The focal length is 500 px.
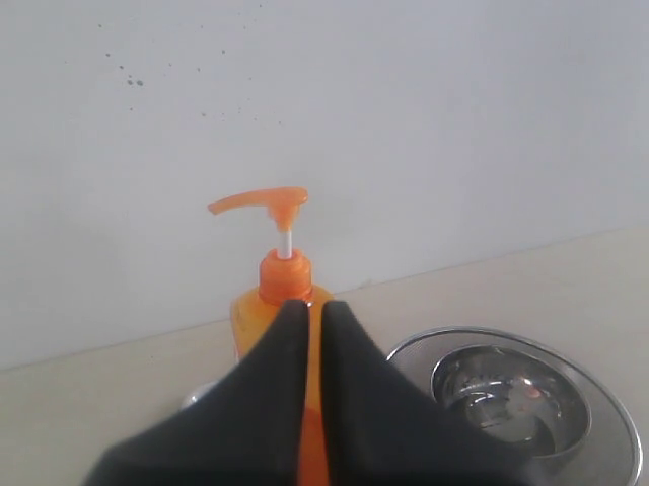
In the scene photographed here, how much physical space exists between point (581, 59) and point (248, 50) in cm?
46.7

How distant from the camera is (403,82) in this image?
61.6cm

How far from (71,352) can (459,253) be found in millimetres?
559

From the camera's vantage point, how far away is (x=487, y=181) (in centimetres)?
73.8

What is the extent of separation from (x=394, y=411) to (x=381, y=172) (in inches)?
23.99

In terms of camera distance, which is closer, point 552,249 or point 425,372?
point 425,372

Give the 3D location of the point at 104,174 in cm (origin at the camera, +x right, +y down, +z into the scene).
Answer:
(-23.4, -4.9, 54.1)

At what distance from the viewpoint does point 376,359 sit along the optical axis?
0.084m

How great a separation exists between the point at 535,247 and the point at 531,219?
0.218ft

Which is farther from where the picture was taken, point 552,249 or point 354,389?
point 552,249

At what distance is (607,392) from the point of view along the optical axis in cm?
47.0

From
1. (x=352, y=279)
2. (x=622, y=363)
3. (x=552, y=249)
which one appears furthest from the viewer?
(x=552, y=249)

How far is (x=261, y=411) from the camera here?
0.221 feet

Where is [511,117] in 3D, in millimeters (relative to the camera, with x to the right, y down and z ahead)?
(264, -143, 701)

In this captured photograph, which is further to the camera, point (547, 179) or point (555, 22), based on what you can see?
point (547, 179)

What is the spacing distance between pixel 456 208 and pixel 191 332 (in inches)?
16.37

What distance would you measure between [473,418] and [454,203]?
1.122 ft

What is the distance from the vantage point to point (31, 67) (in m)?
0.475

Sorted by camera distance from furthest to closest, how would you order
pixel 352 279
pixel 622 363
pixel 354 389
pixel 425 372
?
pixel 352 279 → pixel 622 363 → pixel 425 372 → pixel 354 389

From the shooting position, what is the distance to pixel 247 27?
0.529m

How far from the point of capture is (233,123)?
569mm

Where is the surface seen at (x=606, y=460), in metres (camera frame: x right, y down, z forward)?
(0.239, 0.202, 0.423)

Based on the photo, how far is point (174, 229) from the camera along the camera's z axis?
0.598 meters
